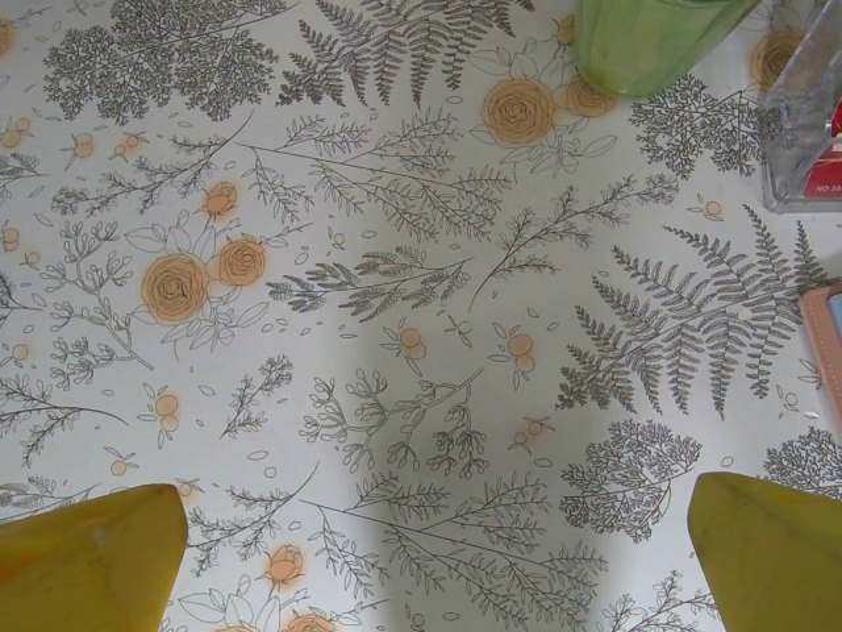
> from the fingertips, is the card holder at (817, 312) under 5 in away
No
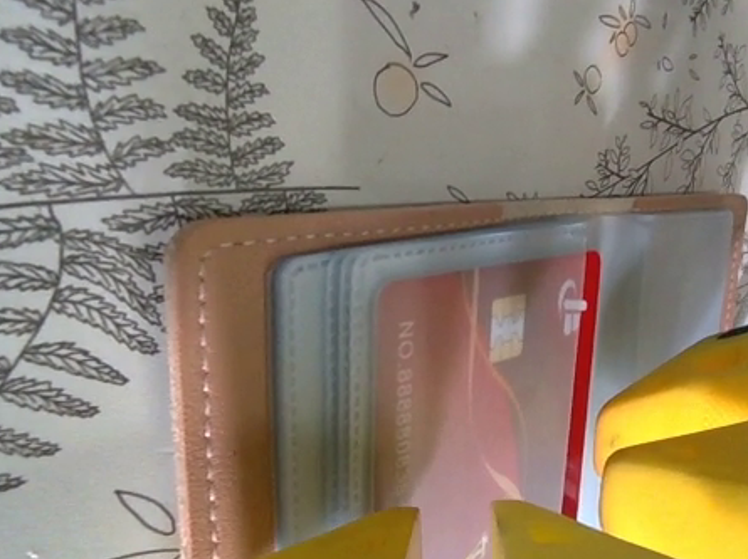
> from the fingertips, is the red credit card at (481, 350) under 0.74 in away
No
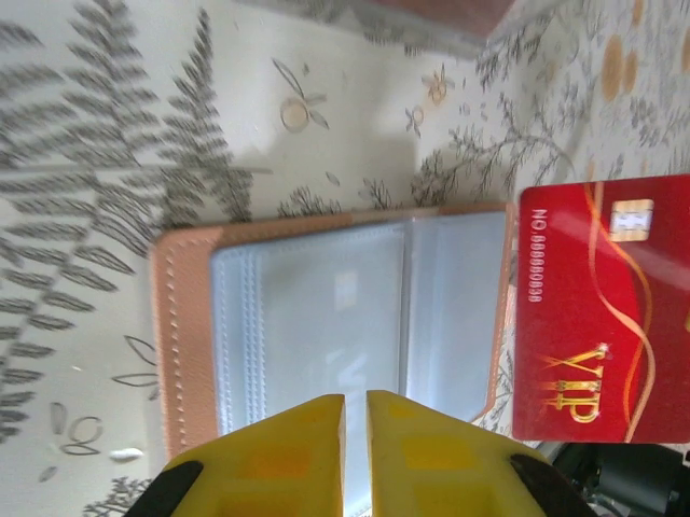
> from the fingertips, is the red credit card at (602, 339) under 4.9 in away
Yes
